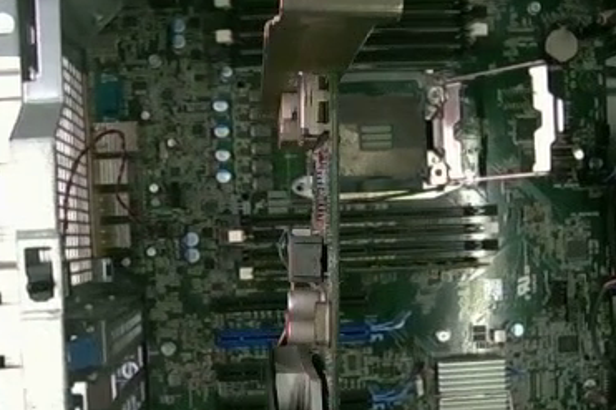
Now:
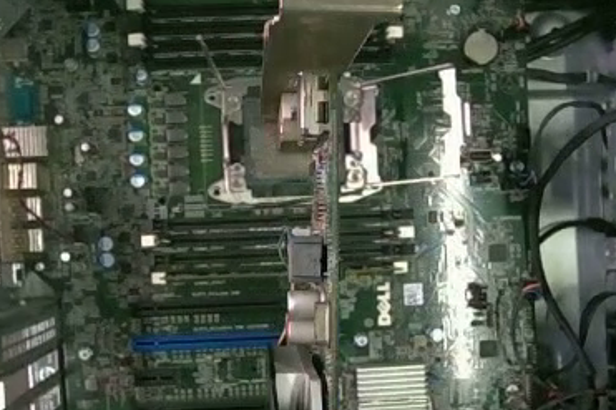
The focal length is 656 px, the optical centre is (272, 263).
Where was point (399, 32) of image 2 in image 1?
[484, 29]
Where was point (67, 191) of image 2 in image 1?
[153, 187]
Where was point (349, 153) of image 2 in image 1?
[431, 150]
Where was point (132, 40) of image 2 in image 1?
[219, 37]
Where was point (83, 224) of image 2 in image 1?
[168, 220]
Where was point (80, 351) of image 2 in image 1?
[163, 346]
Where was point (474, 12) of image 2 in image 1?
[553, 10]
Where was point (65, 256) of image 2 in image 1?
[151, 251]
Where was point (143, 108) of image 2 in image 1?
[228, 104]
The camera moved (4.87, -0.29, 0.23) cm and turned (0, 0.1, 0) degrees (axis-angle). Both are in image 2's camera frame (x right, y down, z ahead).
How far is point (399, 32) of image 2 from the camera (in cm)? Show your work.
Match in image 1: (484, 29)
Lens distortion: small
Without the rotation = (484, 29) rotated by (0, -0.1, 0) degrees = (483, 29)
Parallax in x = 483 − 399 = 84 px
Pixels from centre = 483 − 272 = 211 px
Depth = (focal length × move right − pixels from centre × move ahead) ÷ parallax = (656 × 4.87 − 211 × 0.23) ÷ 84 = (3194.72 − 48.53) ÷ 84 = 3146.19 ÷ 84 = 37.5 cm
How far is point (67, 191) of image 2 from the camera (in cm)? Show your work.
Match in image 1: (153, 187)
Lens distortion: small
Without the rotation = (153, 187) rotated by (0, -0.1, 0) degrees = (152, 187)
Parallax in x = 152 − 67 = 85 px
Pixels from centre = 152 − 272 = -120 px
Depth = (focal length × move right − pixels from centre × move ahead) ÷ parallax = (656 × 4.87 − (-120) × 0.23) ÷ 85 = (3194.72 − (-27.6)) ÷ 85 = 3222.32 ÷ 85 = 37.9 cm
